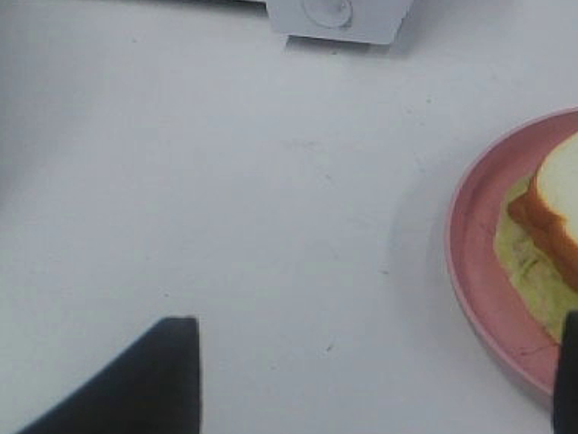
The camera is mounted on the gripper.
> How far does the hand need to go straight ahead to be even with the plate @ (476,270) (cm)? Answer in a sentence.
The axial distance from the jaws to the plate @ (476,270) is 26.7 cm.
> Relative to my gripper, is the plate @ (476,270) on the left or the right? Answer in a sentence.
Aligning the TCP with the plate @ (476,270) requires a shift to the right.
